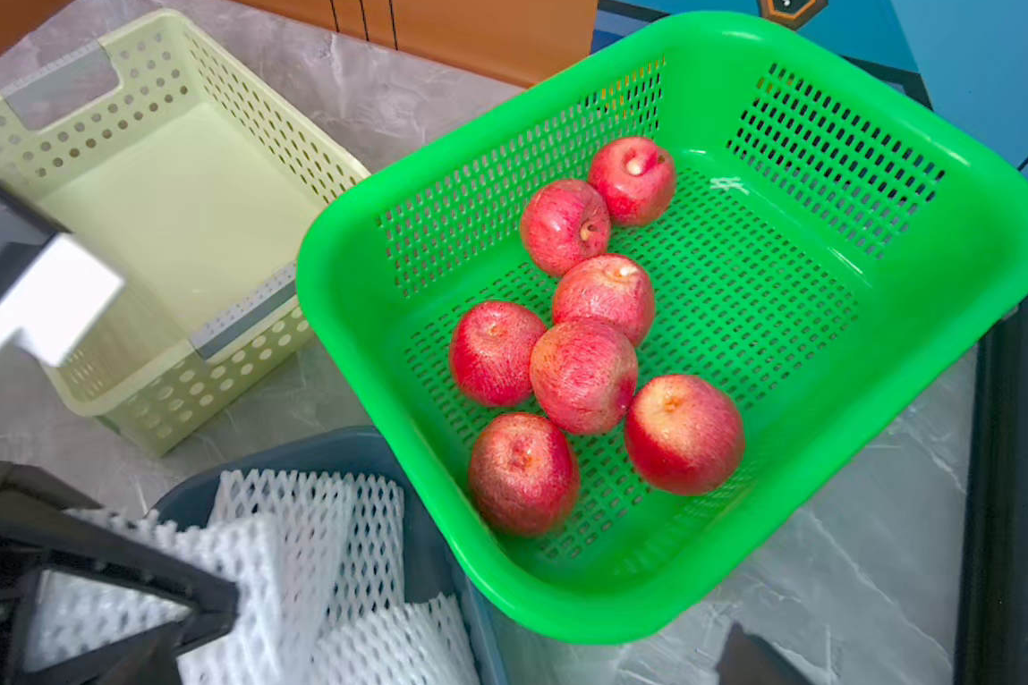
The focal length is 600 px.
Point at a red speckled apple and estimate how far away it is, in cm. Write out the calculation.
Location: (581, 355)
Endpoints: (531, 377), (636, 377)
Size in the image = 636 - 531 = 105 px
Actual size: about 5.6 cm
Depth = focal length * actual size / size in the image = 600 * 5.6 / 105 = 32.0 cm
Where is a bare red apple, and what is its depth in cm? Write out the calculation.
Location: (683, 422)
Endpoints: (629, 416), (742, 454)
Size in the image = sqrt((742 - 629)^2 + (454 - 416)^2) = 119 px
Actual size: about 6.0 cm
Depth = focal length * actual size / size in the image = 600 * 6.0 / 119 = 30.3 cm
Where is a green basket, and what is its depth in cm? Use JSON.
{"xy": [850, 240], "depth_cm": 42.3}
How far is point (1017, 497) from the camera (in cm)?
30.7
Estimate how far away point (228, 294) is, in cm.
44.8
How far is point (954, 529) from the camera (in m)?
0.337
